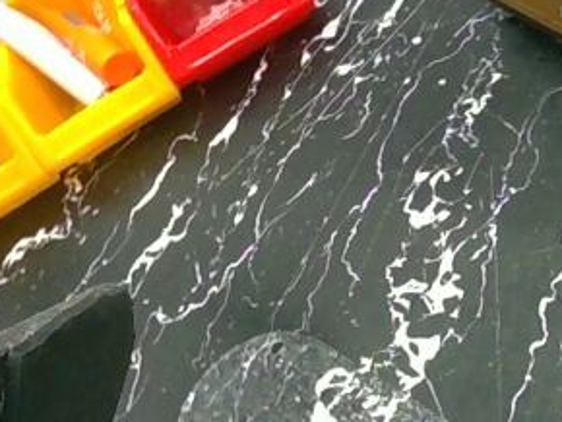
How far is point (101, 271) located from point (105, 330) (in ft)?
1.43

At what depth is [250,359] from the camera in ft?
1.48

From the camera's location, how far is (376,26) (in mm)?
551

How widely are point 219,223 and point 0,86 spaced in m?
0.21

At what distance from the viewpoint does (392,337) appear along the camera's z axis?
409 mm

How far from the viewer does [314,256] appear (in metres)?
0.47

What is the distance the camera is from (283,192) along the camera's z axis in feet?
1.67

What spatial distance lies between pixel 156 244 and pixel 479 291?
0.801 feet

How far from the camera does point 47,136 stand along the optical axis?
603mm

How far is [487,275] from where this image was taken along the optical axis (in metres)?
0.40

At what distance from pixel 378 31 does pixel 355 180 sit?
0.424ft

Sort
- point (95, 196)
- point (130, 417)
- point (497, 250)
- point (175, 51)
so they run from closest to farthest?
point (497, 250), point (130, 417), point (175, 51), point (95, 196)

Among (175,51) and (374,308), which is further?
(175,51)

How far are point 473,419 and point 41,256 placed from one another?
0.37m

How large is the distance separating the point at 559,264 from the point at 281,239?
0.591 feet

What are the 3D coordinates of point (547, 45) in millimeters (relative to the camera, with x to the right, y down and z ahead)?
(166, -104, 458)

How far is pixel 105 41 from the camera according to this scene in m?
0.59

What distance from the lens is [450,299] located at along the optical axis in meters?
0.40

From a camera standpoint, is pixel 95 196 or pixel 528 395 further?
pixel 95 196

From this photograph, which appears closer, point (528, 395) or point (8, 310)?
point (528, 395)

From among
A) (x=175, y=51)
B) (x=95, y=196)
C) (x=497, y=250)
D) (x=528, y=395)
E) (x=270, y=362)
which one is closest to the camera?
(x=528, y=395)

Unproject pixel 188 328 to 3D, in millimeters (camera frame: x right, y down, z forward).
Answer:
(-56, 73, 490)

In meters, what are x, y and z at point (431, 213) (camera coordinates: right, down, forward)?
(0.088, 0.002, 0.438)
